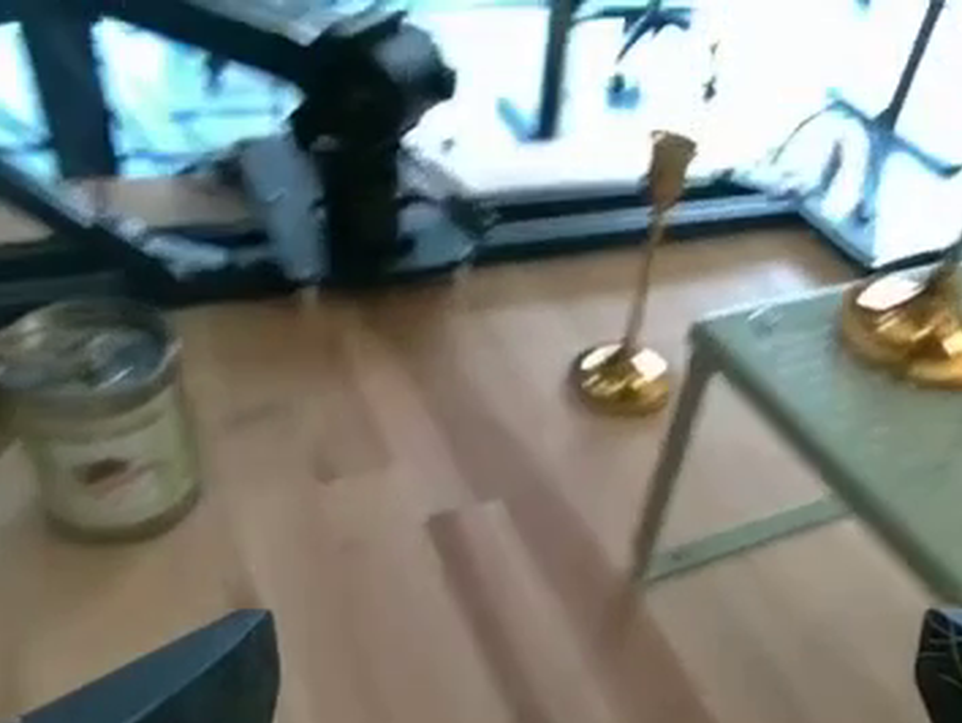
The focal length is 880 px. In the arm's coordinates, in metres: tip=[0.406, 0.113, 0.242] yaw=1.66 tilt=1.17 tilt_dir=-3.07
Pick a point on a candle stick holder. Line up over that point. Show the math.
Candle stick holder: at (911, 330)
Spot straight below the gripper: below the image
Error right in the image ~ 0.141 m
Error up in the image ~ 0.225 m
Image right, in the arm's axes = (cos(yaw), sin(yaw)) = (cos(1.66), sin(1.66)) = (-0.089, 0.996)
Image up, in the arm's axes = (-sin(yaw), cos(yaw)) = (-0.996, -0.089)
Move = error right * image right + error up * image up = 0.141 * (-0.089, 0.996) + 0.225 * (-0.996, -0.089) = (-0.237, 0.120) m
Goal = tip + move = (0.406, 0.113) + (-0.237, 0.120) = (0.169, 0.233) m
Distance to move = sqrt((-0.237)**2 + 0.120**2) = 0.266 m
Lined up already (within 0.02 m)? 0.266 >= 0.02, so no
